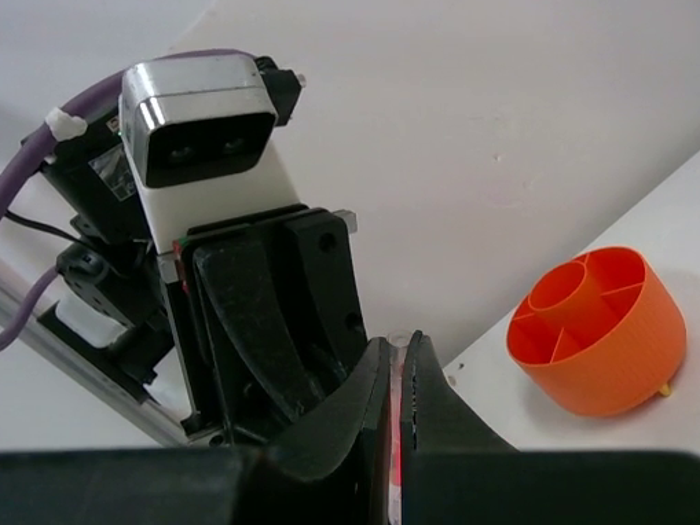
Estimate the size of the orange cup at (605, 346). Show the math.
Actual size ≈ 14.4 cm
Endpoints: (551, 270), (646, 403)
Size in pixels = √((646 − 551)² + (403 − 270)²) = 163 px
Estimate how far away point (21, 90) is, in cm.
66.2
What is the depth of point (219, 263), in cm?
18.5
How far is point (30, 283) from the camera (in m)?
0.67
